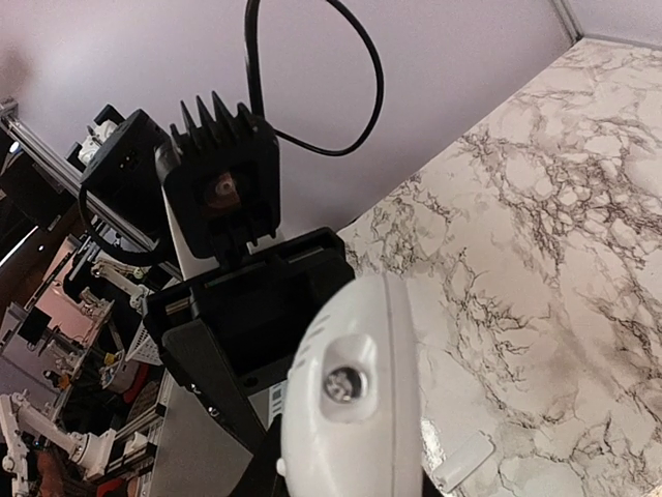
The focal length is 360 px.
pixel (289, 39) distance from lens ... 551 millimeters
pixel (554, 92) depth from viewpoint ... 468 millimeters
pixel (49, 355) camera range ... 2404 millimeters
depth reading for pixel (582, 437) ... 195 millimeters
range offset pixel (117, 390) behind pixel (457, 159) ... 1445 millimeters
pixel (335, 271) distance from lens ... 157 millimeters
pixel (117, 390) / pixel (457, 159) distance ... 2439 millimeters
